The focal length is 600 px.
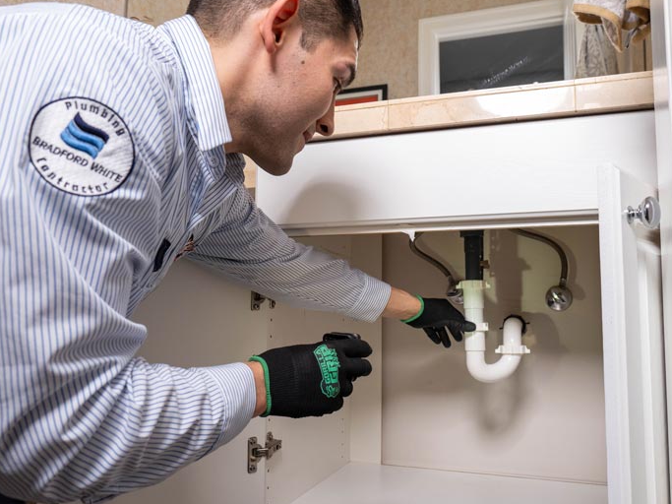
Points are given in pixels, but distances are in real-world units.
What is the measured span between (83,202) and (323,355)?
35 cm

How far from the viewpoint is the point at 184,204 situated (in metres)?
0.69

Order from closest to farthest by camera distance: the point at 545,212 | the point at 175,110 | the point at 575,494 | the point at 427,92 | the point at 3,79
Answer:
the point at 3,79 → the point at 175,110 → the point at 545,212 → the point at 575,494 → the point at 427,92

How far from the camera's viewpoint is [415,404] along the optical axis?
5.29 ft

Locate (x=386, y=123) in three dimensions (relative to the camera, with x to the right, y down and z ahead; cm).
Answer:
(8, -20, 95)

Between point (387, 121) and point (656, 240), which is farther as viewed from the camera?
point (387, 121)

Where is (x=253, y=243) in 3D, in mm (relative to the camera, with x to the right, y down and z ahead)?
(-127, -13, 933)

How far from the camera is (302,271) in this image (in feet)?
3.28

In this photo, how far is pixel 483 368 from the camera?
4.02ft

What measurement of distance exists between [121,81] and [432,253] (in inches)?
45.0

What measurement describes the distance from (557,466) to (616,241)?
100 centimetres

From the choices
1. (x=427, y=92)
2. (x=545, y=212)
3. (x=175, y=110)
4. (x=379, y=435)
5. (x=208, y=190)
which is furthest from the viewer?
(x=427, y=92)

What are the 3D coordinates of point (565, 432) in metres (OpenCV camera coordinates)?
(0.55, 0.44, 1.45)

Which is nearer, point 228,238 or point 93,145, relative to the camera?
point 93,145

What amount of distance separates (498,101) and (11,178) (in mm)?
664

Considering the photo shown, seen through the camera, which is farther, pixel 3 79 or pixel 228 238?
pixel 228 238

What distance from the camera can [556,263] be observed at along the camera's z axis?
4.88 feet

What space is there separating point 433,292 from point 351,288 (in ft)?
2.04

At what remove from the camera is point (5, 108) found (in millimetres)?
466

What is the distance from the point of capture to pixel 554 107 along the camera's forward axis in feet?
2.79

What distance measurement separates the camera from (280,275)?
986 millimetres

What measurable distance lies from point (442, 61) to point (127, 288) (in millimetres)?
2435

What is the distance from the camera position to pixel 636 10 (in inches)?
38.1
